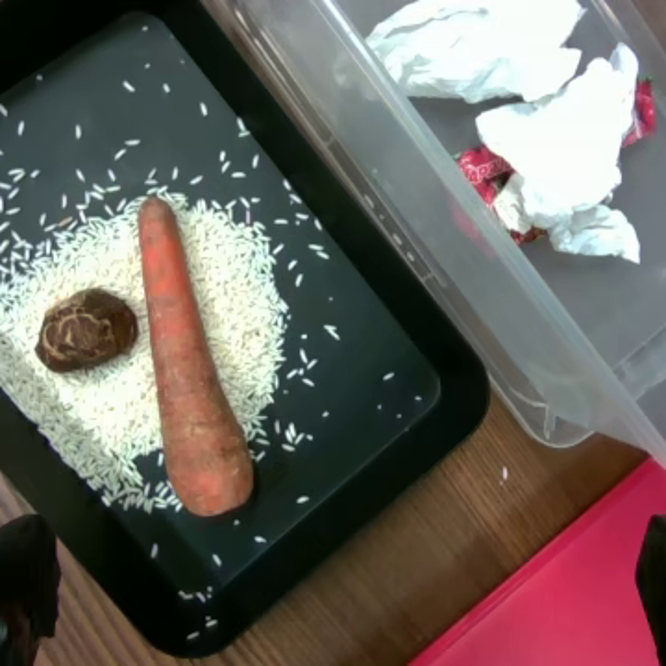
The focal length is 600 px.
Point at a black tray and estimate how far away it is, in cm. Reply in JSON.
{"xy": [41, 56], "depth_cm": 27.9}
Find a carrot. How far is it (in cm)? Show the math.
Location: (209, 463)
Edge pixels: (139, 220), (221, 510)
Size in pixels = √((221 − 139)² + (510 − 220)²) = 301 px
True size ≈ 13.4 cm
Depth = focal length × true size ÷ size in pixels = 600 × 13.4 ÷ 301 = 26.7 cm
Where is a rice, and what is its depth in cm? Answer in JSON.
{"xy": [89, 407], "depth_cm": 27.8}
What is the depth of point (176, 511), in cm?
28.5
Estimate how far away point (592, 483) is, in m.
0.325
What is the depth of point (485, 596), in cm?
31.2
